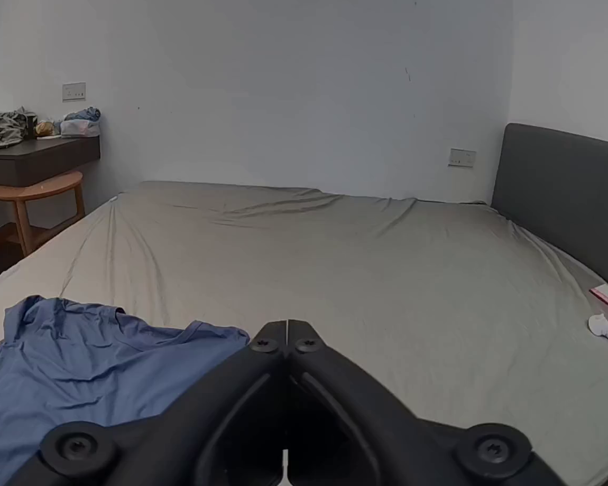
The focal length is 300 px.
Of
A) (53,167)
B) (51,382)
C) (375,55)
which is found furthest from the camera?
(375,55)

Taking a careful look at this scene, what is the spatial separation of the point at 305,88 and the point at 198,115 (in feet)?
1.784

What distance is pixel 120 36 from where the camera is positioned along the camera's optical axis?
108.9 centimetres

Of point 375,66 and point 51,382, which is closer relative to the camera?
point 51,382

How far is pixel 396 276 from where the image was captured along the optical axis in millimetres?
842

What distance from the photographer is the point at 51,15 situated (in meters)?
0.950

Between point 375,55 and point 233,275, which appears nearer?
point 233,275

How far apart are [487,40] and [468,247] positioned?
1167mm

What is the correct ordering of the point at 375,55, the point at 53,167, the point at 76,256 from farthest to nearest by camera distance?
1. the point at 375,55
2. the point at 53,167
3. the point at 76,256

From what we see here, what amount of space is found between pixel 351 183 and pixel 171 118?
0.986m

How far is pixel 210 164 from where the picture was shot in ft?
4.690

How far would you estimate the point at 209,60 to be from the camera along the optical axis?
47.14 inches

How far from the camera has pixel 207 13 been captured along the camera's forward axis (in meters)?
1.089

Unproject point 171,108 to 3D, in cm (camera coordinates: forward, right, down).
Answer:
(128.8, -66.0, -65.7)

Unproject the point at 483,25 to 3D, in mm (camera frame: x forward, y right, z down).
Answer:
(1151, 1019, -1120)

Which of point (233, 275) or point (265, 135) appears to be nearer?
point (233, 275)

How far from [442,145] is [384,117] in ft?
1.210

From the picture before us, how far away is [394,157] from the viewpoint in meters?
1.460

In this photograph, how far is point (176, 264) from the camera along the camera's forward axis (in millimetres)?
779

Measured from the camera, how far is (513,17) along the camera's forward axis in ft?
3.660

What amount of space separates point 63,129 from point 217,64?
35.45 inches

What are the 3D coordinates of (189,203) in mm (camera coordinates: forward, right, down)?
(1199, -482, -157)

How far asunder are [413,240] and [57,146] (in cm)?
155.4
